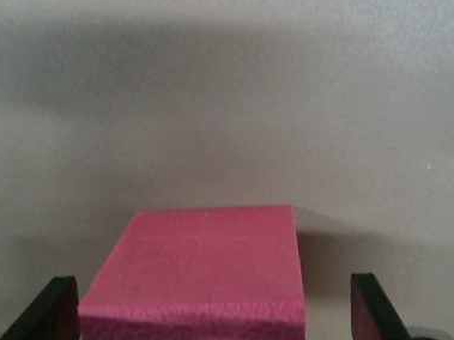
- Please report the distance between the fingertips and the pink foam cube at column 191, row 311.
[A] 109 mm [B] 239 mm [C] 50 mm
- [C] 50 mm
